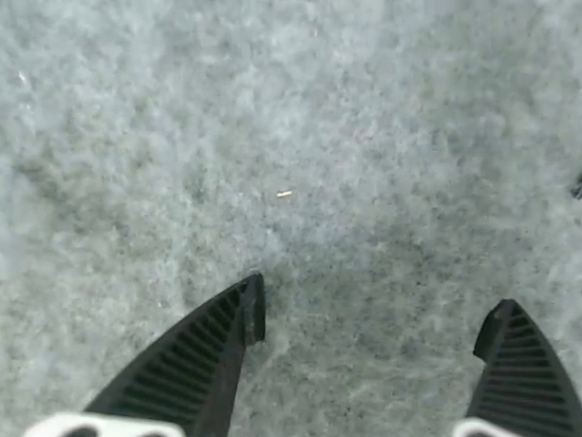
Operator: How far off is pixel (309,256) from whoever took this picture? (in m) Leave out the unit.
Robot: 0.124
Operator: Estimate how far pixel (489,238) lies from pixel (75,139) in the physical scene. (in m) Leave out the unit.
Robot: 0.122
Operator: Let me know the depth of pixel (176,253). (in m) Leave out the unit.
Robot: 0.118
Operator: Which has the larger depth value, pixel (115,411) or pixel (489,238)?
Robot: pixel (489,238)
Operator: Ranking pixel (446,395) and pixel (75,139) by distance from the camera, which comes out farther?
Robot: pixel (446,395)
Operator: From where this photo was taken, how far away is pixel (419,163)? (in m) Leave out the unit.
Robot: 0.126
